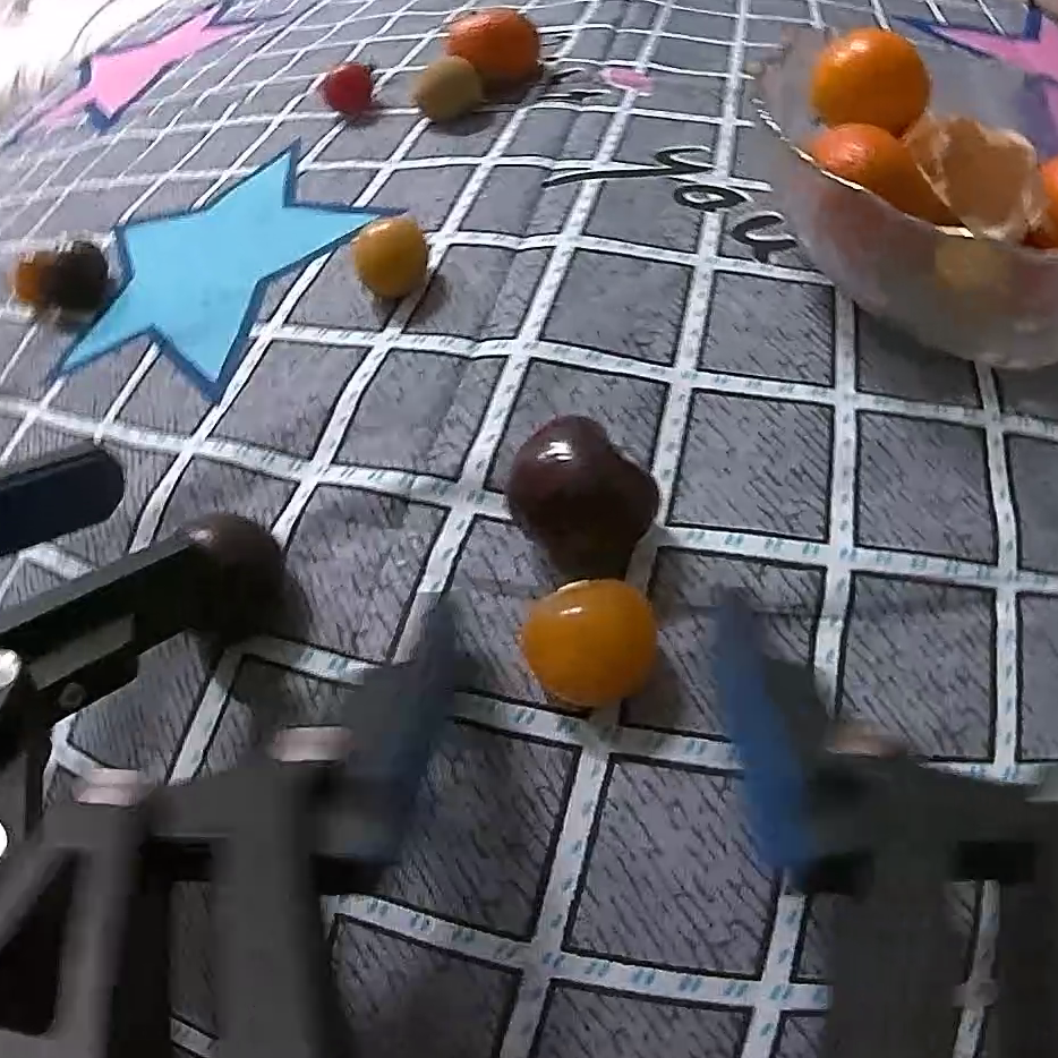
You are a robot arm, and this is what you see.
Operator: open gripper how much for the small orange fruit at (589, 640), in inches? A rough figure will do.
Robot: 1
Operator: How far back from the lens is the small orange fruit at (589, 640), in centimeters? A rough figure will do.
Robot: 11
